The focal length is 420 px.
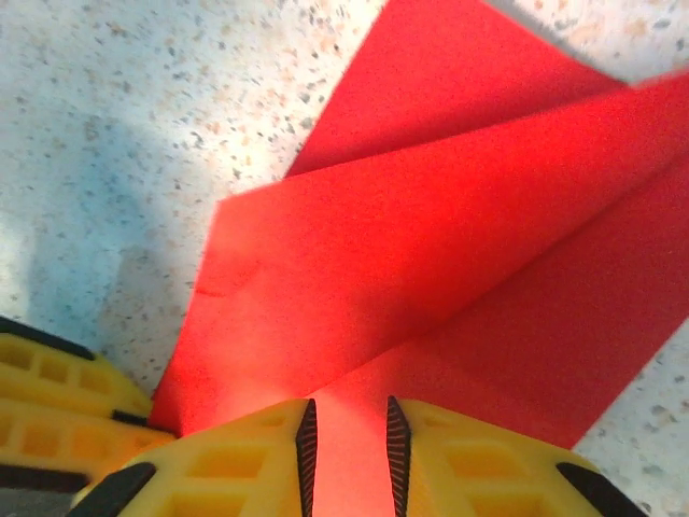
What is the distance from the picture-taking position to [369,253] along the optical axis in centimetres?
10.8

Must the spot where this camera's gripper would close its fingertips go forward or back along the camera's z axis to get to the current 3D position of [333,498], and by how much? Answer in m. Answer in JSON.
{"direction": "forward", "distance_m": 0.025}

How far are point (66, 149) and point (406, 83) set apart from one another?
12.4cm

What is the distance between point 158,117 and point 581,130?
0.395 ft

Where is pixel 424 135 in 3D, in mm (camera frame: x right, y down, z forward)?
(19, -31, 104)

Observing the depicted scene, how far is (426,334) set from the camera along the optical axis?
0.105 m

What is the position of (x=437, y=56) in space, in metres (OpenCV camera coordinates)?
(0.022, -0.050, 0.101)

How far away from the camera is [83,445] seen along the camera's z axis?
10.4 cm

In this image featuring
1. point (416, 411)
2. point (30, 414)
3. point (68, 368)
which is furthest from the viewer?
point (68, 368)

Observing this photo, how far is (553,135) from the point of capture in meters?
0.089

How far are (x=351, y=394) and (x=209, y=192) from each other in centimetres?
7.3

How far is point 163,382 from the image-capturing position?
13.4cm

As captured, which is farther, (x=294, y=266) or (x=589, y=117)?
(x=294, y=266)

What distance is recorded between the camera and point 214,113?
0.414 ft

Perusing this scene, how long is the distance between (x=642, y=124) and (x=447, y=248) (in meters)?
0.046

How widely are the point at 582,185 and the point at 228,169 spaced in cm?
9.3

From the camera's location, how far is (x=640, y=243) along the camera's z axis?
86 mm

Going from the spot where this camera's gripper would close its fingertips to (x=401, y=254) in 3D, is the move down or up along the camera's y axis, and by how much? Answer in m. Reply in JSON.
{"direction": "up", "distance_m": 0.037}

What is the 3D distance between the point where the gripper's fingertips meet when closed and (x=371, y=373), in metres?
0.020

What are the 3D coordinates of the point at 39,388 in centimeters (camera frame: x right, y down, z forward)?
(-8.1, 3.3, 11.0)

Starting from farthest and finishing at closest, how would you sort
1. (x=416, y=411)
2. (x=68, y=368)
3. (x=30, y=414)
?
(x=68, y=368)
(x=30, y=414)
(x=416, y=411)

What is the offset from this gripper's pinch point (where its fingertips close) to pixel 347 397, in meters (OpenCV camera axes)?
(-0.001, 0.002, 0.022)

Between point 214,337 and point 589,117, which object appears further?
point 214,337

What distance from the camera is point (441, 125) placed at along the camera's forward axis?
102mm

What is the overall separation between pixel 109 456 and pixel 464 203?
10.9 cm

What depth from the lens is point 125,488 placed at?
5.7 cm
